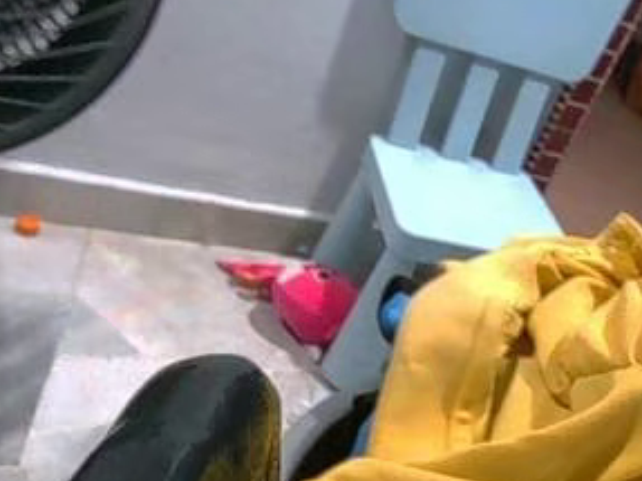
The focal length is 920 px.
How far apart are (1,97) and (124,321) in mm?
856

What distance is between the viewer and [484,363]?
0.36 m

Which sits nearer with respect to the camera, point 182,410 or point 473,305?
point 182,410

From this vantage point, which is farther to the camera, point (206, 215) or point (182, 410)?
point (206, 215)

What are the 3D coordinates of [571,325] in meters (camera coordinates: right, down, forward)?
(0.102, 0.034, 0.362)

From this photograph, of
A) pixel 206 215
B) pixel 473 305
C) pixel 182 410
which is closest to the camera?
pixel 182 410

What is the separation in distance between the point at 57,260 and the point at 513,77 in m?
0.72

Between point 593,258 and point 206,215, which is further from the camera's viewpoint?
point 206,215

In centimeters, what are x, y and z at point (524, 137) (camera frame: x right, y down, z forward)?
(32.3, -16.3, 144.7)

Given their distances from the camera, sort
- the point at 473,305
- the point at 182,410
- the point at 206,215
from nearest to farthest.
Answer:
the point at 182,410 < the point at 473,305 < the point at 206,215

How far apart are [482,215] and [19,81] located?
2.956 feet

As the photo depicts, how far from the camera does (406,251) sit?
4.032 ft

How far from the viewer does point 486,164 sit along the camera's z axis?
1461 millimetres

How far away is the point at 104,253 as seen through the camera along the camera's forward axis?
56.14 inches

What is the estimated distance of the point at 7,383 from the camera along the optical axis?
1176 millimetres

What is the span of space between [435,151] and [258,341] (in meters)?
0.40

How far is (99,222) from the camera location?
4.774 ft

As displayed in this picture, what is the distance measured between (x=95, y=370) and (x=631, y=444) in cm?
101.4

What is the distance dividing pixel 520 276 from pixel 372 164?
3.177ft

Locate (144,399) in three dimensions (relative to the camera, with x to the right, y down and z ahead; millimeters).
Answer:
(-17, 15, 90)

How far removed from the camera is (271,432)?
100 millimetres

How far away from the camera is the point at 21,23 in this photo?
1.601 ft

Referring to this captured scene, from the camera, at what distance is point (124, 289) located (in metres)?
1.38
